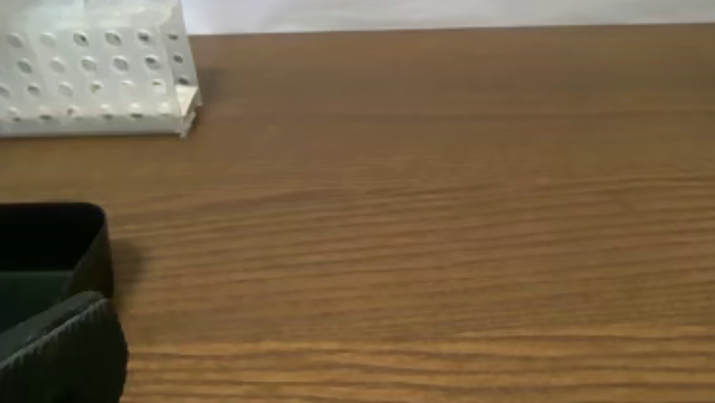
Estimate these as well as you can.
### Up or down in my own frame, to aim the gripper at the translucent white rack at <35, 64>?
down

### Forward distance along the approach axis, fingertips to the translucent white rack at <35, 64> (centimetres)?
33.6

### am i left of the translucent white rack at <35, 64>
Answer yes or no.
No

